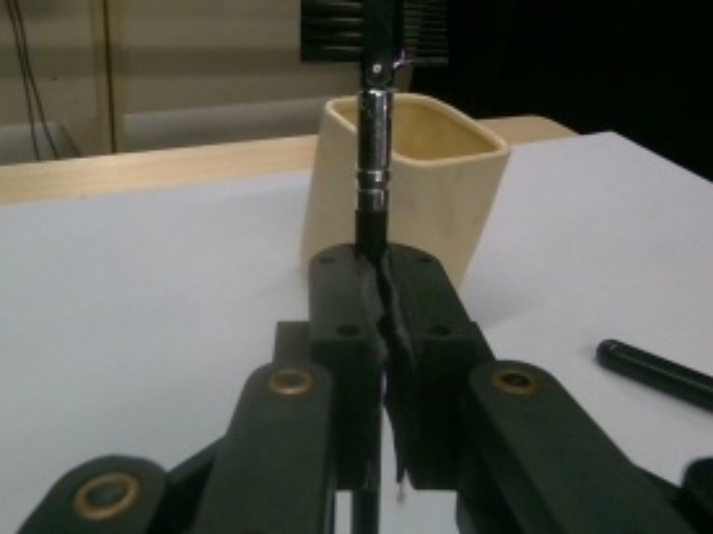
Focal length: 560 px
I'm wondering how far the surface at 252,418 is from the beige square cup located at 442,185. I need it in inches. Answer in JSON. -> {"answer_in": 8.5}
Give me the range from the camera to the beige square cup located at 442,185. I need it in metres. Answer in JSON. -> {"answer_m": 0.268}
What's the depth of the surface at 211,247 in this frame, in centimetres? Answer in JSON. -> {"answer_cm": 35.5}
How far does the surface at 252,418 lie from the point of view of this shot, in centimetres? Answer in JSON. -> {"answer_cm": 6.5}
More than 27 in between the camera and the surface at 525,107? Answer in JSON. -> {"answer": true}
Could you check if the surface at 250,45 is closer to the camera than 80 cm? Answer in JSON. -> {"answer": false}
